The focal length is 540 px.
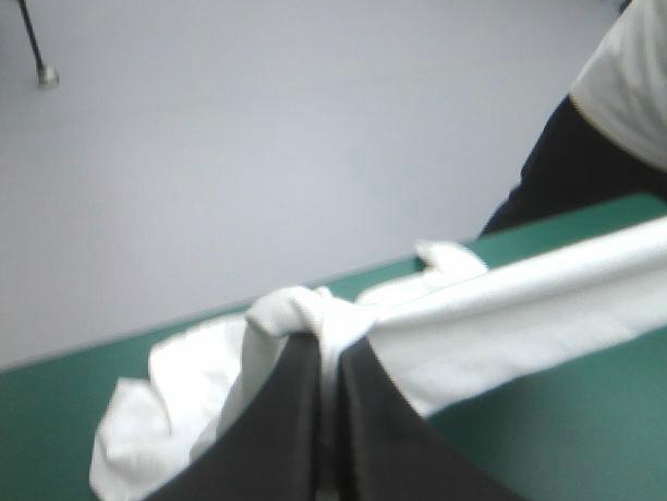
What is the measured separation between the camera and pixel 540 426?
1.826 feet

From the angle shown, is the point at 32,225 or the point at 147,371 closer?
the point at 147,371

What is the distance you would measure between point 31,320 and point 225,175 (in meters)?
0.615

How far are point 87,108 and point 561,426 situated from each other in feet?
5.221

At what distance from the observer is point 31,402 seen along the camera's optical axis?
50.5cm

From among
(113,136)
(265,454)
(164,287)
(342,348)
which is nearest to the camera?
(265,454)

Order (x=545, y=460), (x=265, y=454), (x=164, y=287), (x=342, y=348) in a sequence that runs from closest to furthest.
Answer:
(x=265, y=454), (x=342, y=348), (x=545, y=460), (x=164, y=287)

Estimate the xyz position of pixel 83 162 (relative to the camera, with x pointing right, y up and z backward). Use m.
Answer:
(-0.691, 0.245, -1.481)

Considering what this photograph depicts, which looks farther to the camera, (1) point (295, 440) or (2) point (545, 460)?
(2) point (545, 460)

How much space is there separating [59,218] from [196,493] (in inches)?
56.59

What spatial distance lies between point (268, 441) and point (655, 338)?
2.299 feet

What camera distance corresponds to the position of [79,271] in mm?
1235

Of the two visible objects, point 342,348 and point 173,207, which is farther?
point 173,207

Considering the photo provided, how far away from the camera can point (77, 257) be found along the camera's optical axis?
49.64 inches

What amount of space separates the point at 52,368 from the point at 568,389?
0.527 metres

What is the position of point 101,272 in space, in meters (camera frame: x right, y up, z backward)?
(-0.531, -0.049, -1.241)

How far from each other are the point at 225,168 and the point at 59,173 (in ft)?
1.426

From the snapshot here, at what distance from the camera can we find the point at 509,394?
57.6 cm

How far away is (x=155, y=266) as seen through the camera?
1270 mm

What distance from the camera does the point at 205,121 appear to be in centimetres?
167.8

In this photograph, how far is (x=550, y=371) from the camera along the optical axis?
1.975ft

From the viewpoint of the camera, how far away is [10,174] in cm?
141.6

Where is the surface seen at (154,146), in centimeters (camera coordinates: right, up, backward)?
(-52.4, 30.3, -156.1)
